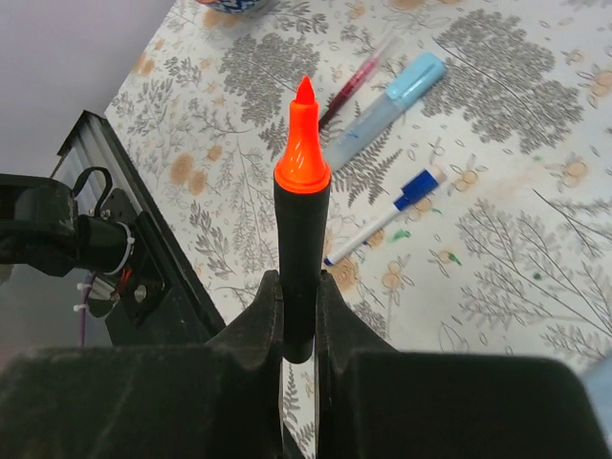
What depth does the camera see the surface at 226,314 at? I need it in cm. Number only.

35.3

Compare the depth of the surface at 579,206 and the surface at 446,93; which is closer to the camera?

surface at 579,206

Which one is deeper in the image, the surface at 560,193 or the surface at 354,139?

surface at 354,139

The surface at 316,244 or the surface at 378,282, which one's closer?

surface at 316,244

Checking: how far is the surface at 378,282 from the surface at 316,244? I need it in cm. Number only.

17.6

